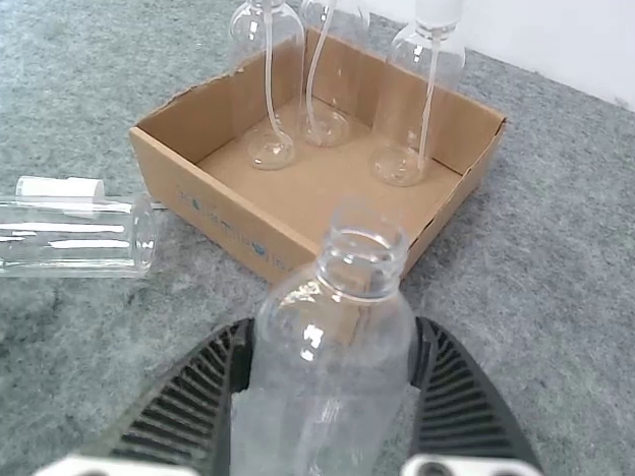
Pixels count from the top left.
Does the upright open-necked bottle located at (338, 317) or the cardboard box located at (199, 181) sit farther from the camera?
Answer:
The cardboard box.
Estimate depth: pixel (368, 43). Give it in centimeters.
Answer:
41.7 cm.
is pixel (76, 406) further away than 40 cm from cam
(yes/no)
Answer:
No.
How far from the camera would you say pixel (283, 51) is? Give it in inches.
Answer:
9.8 in.
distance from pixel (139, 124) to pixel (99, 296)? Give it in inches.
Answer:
3.7 in.
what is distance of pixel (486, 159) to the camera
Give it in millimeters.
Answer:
278 mm.
